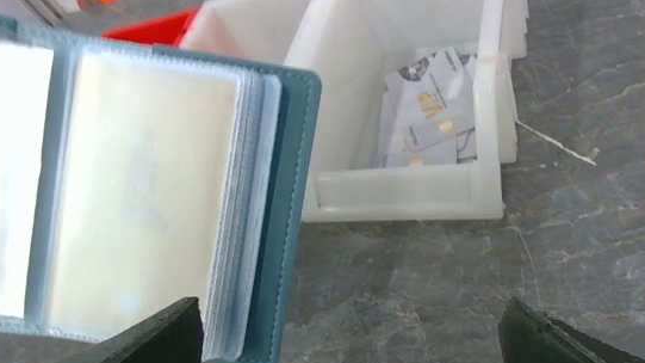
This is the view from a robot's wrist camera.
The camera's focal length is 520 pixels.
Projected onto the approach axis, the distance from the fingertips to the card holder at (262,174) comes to 4.4 centimeters.
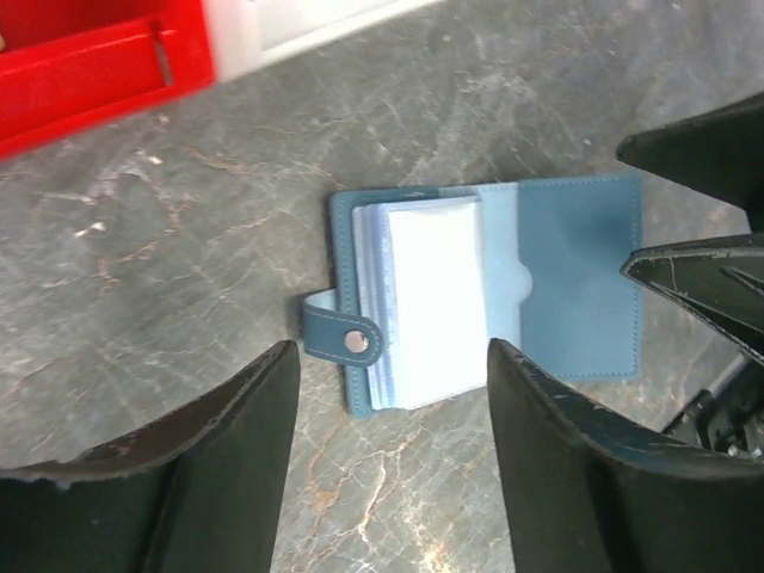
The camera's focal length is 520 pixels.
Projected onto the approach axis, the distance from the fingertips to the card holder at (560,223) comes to 10.3 centimeters.
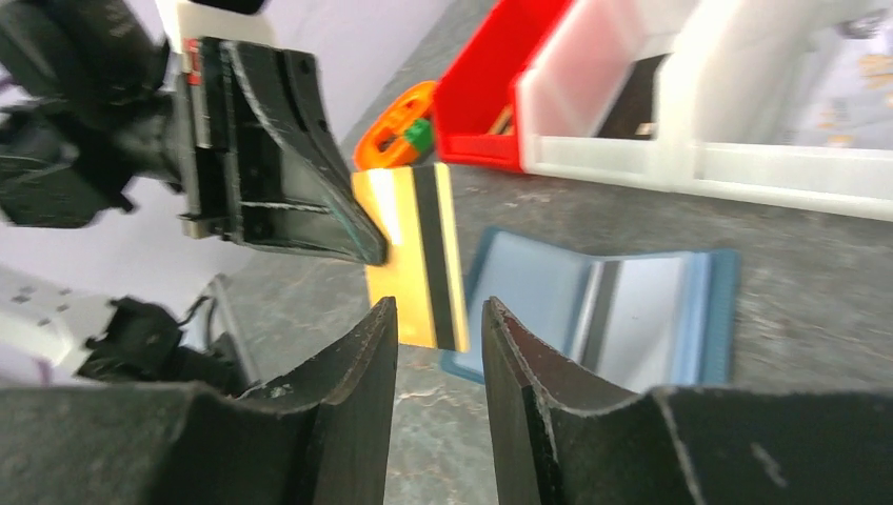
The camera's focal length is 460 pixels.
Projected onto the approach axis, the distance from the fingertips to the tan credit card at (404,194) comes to 6.8 centimeters.
